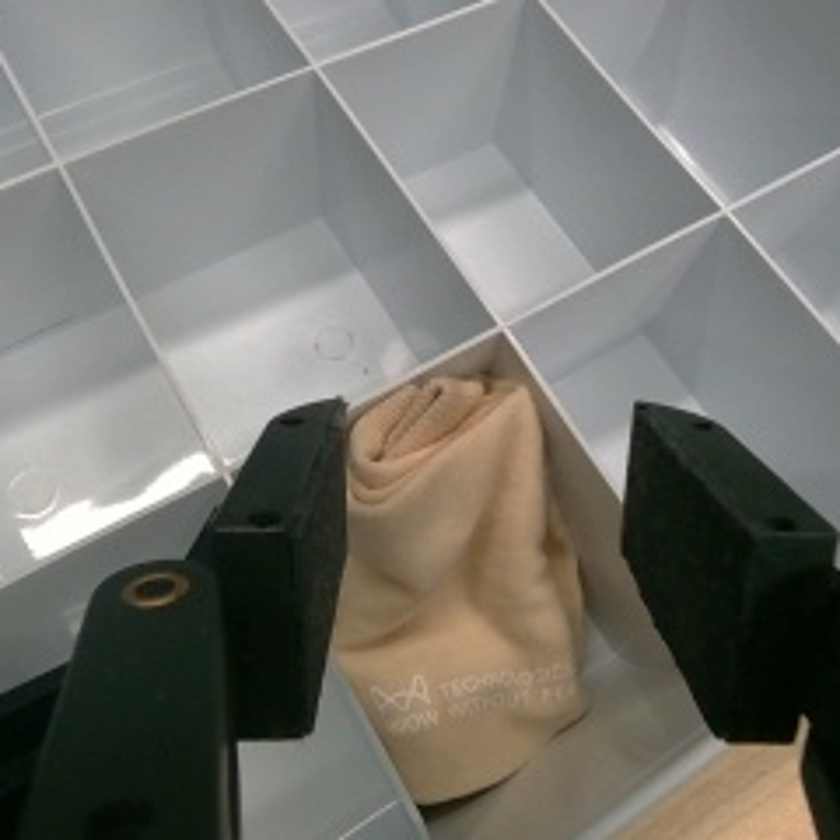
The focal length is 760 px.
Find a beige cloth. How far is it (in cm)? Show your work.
Location: (460, 596)
Edges: (397, 393), (503, 777)
Size in the image = √((503 − 397)² + (777 − 393)²) = 398 px
Actual size ≈ 8.1 cm
Depth = focal length × actual size / size in the image = 760 × 8.1 / 398 = 15.5 cm
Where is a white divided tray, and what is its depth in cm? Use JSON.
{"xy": [337, 166], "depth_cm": 19.2}
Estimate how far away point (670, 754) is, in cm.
11.1
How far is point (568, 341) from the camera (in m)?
0.18
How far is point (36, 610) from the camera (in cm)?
14.4
